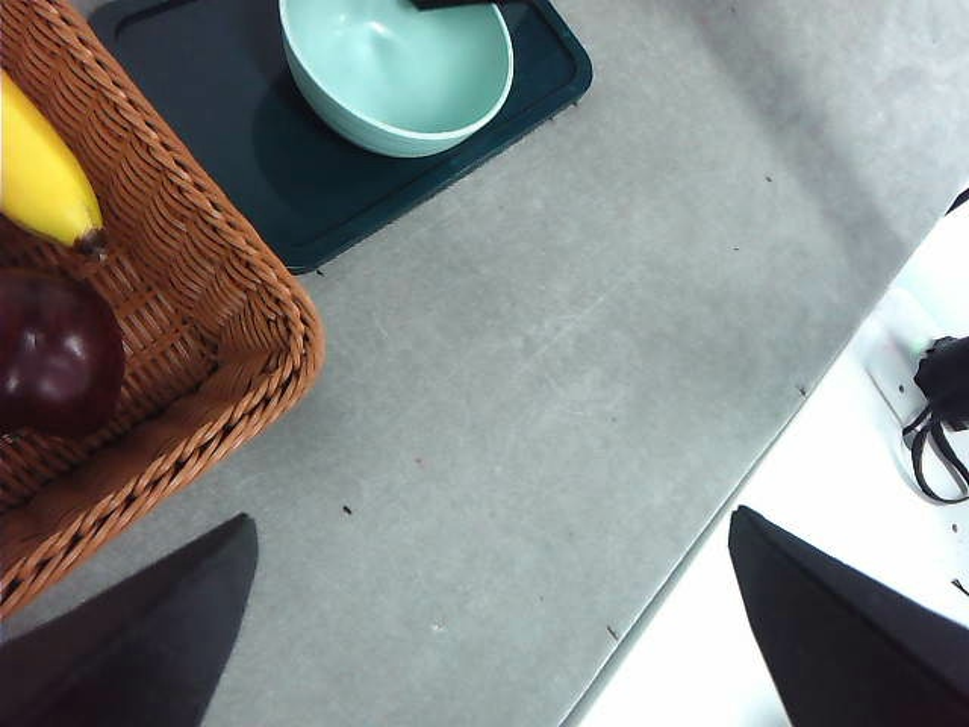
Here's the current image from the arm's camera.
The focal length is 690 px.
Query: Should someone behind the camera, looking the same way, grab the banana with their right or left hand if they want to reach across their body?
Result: right
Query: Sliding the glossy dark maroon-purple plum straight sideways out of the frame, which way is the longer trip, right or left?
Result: right
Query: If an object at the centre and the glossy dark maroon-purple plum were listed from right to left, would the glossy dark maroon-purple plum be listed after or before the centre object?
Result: after
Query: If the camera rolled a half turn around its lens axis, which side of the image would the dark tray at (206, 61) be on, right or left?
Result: right
